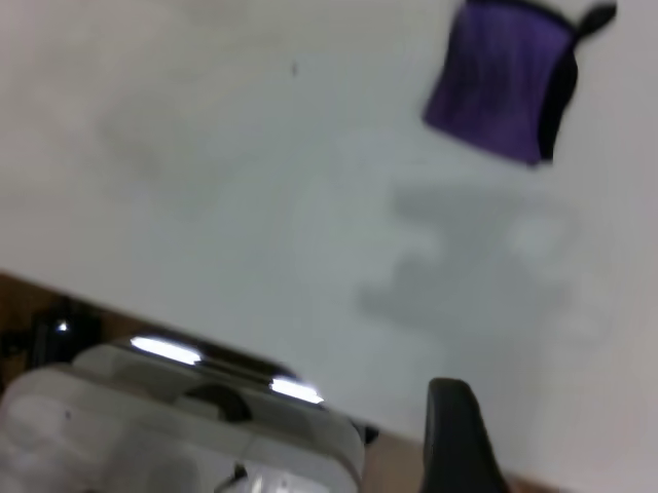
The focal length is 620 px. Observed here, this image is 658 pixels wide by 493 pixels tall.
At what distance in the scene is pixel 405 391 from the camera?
1.693 ft

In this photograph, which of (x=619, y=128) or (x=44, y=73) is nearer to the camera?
(x=619, y=128)

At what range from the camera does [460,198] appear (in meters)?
0.501

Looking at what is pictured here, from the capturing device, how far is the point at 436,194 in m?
0.503

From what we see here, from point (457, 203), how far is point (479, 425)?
0.410 m

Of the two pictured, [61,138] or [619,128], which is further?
[61,138]

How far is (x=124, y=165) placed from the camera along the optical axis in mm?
533

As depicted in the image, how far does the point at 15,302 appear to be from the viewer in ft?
4.974

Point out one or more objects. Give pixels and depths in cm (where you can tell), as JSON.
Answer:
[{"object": "purple rag", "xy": [503, 83], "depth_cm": 48.1}, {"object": "white machine housing", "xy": [174, 431]}]

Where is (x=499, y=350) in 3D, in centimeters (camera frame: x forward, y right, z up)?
(50.5, 14.1, -8.0)

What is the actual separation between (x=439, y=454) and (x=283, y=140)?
1.443 feet

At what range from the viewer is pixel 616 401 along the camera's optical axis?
0.498 meters

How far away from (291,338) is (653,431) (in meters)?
0.296

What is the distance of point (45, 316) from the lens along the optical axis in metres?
1.444

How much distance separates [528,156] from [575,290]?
0.366 ft

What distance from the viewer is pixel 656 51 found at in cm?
47.8

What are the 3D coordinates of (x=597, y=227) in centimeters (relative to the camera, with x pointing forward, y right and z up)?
(49.1, 21.4, 1.9)
